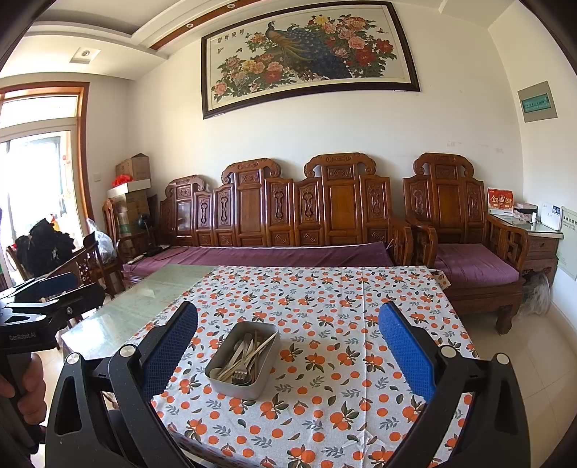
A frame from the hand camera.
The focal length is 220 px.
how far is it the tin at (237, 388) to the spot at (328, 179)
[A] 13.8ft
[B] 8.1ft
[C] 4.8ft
C

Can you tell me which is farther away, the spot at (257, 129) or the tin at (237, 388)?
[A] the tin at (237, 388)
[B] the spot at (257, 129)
B

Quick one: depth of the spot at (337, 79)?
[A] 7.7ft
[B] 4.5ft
B

